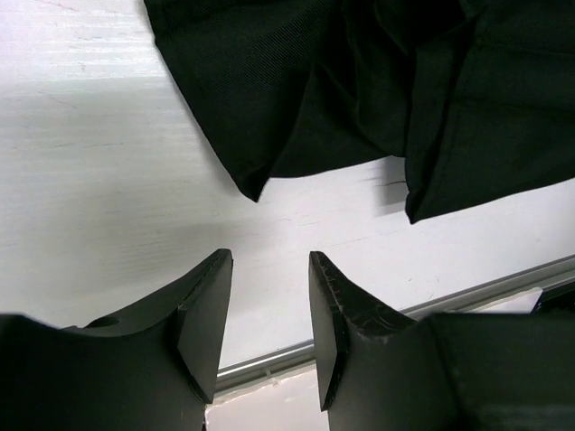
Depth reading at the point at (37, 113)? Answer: 5.5 inches
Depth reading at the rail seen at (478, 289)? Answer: 14.5 inches
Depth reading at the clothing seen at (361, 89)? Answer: 7.0 inches
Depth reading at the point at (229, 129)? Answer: 6.7 inches
